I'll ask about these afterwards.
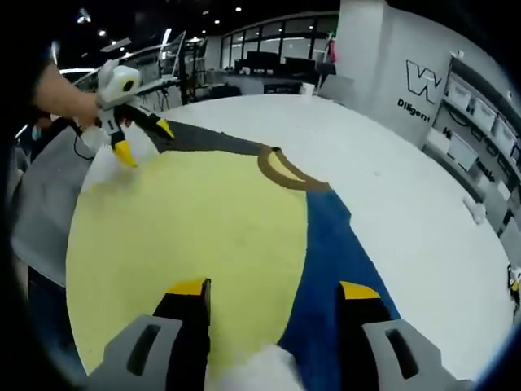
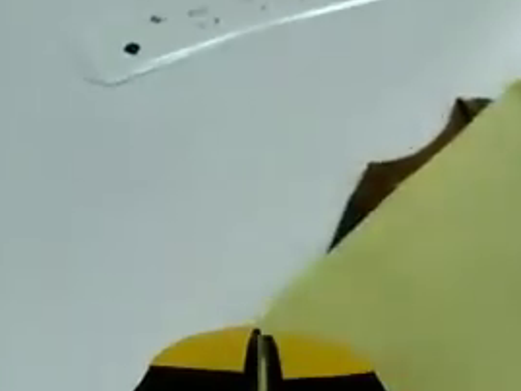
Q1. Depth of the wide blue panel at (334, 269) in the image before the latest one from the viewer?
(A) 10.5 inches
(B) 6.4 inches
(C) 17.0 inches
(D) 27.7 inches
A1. B

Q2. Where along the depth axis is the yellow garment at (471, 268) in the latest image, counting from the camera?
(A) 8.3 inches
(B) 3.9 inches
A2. A

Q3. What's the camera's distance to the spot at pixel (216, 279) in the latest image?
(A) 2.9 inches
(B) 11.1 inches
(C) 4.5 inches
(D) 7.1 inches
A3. D

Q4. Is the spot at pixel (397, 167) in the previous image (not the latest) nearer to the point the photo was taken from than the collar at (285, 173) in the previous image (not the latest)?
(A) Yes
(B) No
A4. B

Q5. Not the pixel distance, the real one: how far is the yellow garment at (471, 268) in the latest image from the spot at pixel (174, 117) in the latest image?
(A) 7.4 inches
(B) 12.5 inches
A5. A

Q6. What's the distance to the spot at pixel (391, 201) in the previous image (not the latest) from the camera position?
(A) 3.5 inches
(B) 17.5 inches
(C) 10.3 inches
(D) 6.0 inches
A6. C

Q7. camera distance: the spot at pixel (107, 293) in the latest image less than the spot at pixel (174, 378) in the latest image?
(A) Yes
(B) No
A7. B

